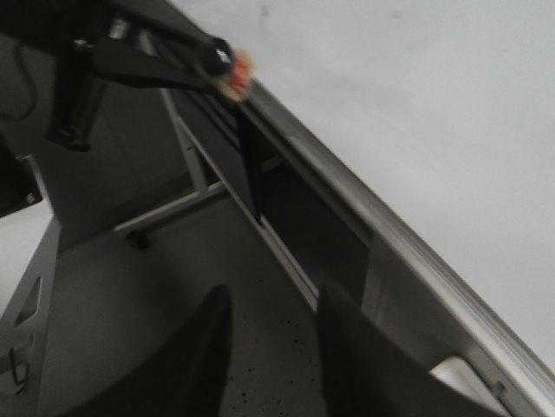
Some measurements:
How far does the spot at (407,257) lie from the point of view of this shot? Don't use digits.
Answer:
twenty-seven centimetres
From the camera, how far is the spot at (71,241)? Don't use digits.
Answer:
one hundred thirty-eight centimetres
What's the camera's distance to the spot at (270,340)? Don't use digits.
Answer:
one hundred fifteen centimetres
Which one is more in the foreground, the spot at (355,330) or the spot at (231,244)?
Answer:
the spot at (355,330)
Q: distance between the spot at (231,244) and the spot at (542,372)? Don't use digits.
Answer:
one hundred eighteen centimetres
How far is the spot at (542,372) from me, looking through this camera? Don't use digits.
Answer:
twenty-two centimetres
